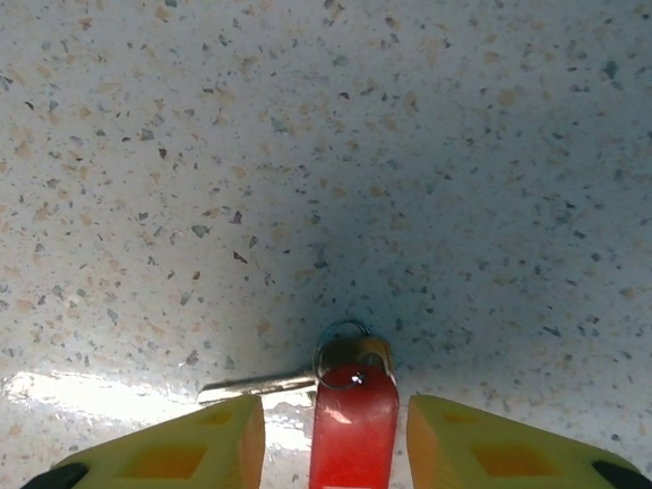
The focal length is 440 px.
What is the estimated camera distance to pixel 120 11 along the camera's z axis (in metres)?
0.10

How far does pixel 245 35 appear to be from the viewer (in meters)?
0.11

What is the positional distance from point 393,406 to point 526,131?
7.8cm

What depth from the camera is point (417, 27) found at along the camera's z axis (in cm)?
10.7

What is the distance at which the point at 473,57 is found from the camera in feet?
0.36

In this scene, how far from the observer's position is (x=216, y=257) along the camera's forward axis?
113 mm

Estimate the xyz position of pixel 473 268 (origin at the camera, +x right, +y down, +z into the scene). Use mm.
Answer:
(39, 6, 115)

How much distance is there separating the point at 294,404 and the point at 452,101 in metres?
0.09

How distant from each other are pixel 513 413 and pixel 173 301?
97 millimetres

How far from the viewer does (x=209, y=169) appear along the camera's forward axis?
110 mm

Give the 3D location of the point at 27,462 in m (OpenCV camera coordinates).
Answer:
(-0.081, 0.059, 0.118)

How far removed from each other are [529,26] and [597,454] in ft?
0.31

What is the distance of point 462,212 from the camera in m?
0.11

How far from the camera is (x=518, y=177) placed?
11.2 cm
